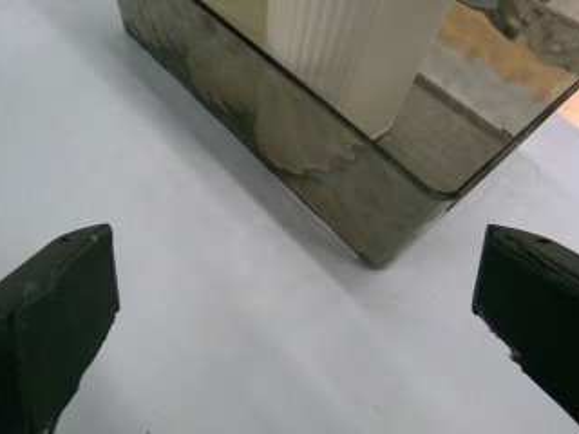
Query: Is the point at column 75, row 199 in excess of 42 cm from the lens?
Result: no
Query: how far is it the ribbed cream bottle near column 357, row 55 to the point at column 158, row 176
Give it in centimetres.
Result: approx. 13.0 cm
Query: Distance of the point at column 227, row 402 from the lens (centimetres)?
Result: approx. 17.6 cm
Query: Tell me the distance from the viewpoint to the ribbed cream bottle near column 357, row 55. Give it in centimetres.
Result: approx. 16.7 cm
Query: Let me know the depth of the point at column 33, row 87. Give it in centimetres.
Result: approx. 25.0 cm
